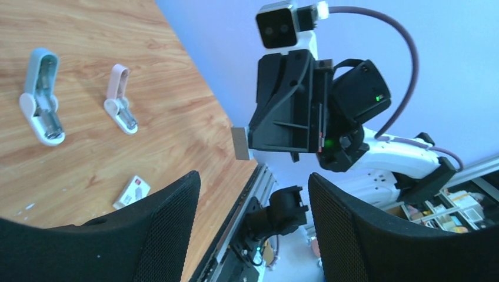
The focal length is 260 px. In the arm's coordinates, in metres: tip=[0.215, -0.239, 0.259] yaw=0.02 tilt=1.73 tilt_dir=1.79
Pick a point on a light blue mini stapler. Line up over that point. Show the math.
Light blue mini stapler: pixel (39, 103)
Where the gripper would land: below the image
Gap right in the image ≈ -0.131 m
Gap up in the image ≈ 0.159 m
Image right, in the arm's axes = (cos(yaw), sin(yaw)) = (cos(0.02), sin(0.02)) = (1.000, 0.020)
Image up, in the arm's axes = (-sin(yaw), cos(yaw)) = (-0.020, 1.000)
Move = gap right * image right + gap up * image up = -0.131 * (1.000, 0.020) + 0.159 * (-0.020, 1.000) = (-0.134, 0.156) m
New position = tip + move = (0.215, -0.239) + (-0.134, 0.156) = (0.081, -0.083) m
Length of the move = sqrt((-0.134)^2 + 0.156^2) = 0.206 m
Lined up to begin with (within 0.02 m)? 0.206 >= 0.02, so no
